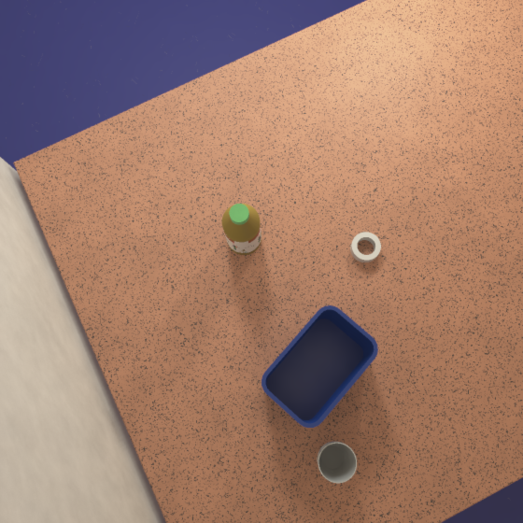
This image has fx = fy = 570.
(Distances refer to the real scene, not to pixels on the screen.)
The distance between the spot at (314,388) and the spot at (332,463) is 121 mm.
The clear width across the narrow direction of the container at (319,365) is 97 mm.
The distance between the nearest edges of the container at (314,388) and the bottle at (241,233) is 157 mm.
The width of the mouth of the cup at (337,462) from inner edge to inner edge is 54 mm.
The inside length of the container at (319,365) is 155 mm.
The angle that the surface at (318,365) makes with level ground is 0°.
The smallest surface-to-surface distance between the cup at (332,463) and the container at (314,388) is 32 mm.
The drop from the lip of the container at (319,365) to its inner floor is 104 mm.
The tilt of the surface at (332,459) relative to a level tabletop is 0°.
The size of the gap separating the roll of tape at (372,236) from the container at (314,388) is 111 mm.
